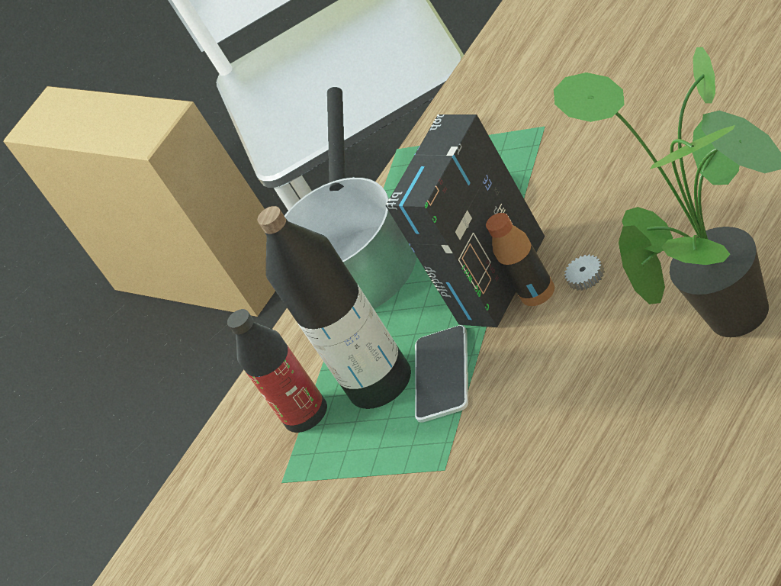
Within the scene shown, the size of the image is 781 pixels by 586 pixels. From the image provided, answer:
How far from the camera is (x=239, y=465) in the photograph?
2891 mm

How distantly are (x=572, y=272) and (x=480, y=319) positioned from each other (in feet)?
0.42

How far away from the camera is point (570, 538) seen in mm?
2565

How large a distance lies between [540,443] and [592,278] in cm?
25.1

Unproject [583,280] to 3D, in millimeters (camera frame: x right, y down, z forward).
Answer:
(240, -16, 2827)

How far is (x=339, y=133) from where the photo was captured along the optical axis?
3.10 meters

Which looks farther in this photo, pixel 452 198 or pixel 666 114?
pixel 666 114

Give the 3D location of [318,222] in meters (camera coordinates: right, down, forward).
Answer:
(-0.098, -0.096, 3.078)

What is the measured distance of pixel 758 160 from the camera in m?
2.46

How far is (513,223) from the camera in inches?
113.08

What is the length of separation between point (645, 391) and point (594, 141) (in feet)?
1.56

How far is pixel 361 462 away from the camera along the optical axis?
279.6 centimetres

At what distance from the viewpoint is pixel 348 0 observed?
4428 mm

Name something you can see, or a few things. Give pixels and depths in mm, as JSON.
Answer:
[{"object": "bottle", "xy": [277, 373], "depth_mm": 2812}]

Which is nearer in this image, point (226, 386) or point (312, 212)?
point (312, 212)

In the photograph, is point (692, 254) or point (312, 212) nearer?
point (692, 254)

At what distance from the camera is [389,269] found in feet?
9.72

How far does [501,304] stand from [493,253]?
6.8 centimetres
